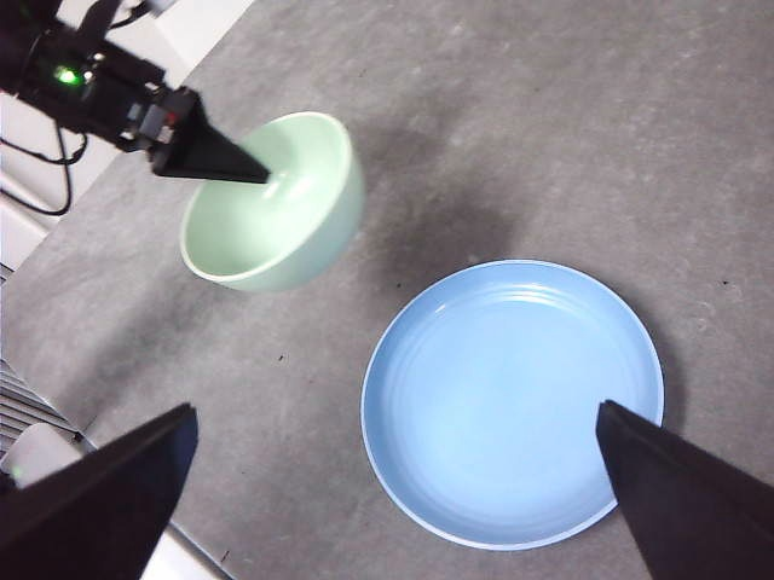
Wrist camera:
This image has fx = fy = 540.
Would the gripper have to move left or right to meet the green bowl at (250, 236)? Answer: left
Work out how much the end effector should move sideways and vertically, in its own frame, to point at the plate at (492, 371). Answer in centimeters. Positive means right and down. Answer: (6.8, 12.3)
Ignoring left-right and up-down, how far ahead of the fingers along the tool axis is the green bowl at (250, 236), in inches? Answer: 11.6
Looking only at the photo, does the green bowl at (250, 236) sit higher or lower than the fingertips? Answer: higher
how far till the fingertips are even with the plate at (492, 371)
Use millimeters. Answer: 235
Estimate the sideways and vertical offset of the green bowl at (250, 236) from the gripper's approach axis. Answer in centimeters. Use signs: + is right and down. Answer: (-11.0, 4.0)
